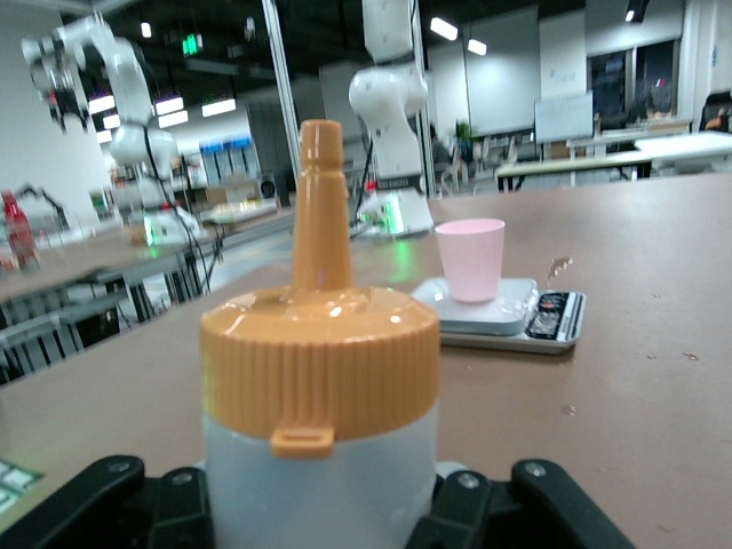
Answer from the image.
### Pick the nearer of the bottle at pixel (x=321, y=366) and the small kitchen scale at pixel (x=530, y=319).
bottle

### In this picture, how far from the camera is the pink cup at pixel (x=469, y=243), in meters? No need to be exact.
0.47

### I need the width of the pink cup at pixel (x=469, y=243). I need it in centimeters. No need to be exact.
7

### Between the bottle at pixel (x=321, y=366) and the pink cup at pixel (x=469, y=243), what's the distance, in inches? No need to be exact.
16

